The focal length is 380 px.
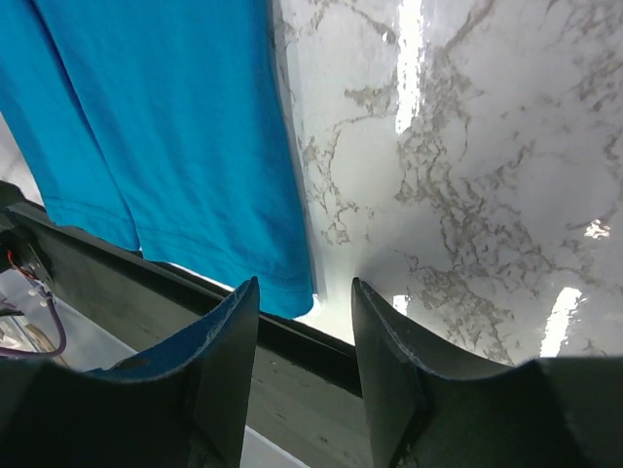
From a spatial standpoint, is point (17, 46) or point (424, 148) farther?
point (17, 46)

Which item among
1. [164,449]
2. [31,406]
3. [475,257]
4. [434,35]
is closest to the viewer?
[31,406]

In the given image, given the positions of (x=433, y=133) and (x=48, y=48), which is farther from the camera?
(x=48, y=48)

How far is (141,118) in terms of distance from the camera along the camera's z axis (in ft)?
0.548

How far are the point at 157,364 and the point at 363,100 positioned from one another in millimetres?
85

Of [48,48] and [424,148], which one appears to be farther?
[48,48]

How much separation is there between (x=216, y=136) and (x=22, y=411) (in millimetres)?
122

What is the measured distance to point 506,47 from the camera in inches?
3.25

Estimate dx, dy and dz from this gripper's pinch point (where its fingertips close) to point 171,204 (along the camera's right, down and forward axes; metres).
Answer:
(-0.066, -0.036, 0.038)

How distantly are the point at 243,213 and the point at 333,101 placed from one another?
0.061 m

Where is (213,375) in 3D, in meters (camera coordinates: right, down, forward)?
(-0.020, 0.029, 0.079)

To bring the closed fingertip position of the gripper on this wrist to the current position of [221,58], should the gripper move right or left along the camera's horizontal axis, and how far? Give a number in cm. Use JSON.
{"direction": "left", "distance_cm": 2.6}

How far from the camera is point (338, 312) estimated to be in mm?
167

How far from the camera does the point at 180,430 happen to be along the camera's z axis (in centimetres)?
6.0

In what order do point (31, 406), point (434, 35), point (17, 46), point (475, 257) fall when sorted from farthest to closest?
1. point (17, 46)
2. point (475, 257)
3. point (434, 35)
4. point (31, 406)

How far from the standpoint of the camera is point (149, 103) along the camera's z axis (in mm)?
159

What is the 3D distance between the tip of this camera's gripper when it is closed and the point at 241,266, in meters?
0.037

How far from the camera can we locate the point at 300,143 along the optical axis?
13.0cm

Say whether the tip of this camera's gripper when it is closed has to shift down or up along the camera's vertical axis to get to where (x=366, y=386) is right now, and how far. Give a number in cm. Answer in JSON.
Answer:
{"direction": "down", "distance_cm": 2.6}

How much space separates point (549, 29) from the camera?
0.077 m

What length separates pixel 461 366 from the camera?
0.224ft

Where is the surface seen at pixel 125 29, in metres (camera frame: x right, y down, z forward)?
(-0.071, -0.079, 0.145)

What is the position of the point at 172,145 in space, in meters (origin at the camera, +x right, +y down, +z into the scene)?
(-0.059, -0.038, 0.163)

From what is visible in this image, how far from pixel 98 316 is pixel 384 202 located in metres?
0.378

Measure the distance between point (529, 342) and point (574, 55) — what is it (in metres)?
0.084

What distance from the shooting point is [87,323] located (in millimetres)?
443

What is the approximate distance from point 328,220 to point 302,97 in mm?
45
